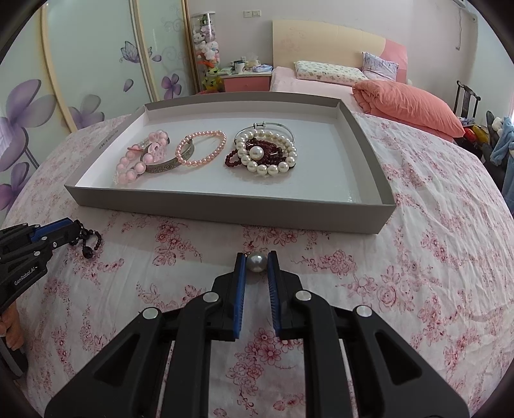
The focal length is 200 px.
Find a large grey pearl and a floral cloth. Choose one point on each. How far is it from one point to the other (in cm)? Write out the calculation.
Large grey pearl: pixel (256, 261), depth ≈ 11.9 cm
Floral cloth: pixel (413, 267), depth ≈ 11.4 cm
Gap across the image ≈ 12.4 cm
Depth gap = 11.9 − 11.4 = 0.5 cm
Total distance = √(gap across the image² + depth gap²) = √(12.4² + 0.5²) = 12.4 cm
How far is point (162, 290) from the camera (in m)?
0.117
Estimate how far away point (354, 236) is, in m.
0.137
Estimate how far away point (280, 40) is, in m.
1.411
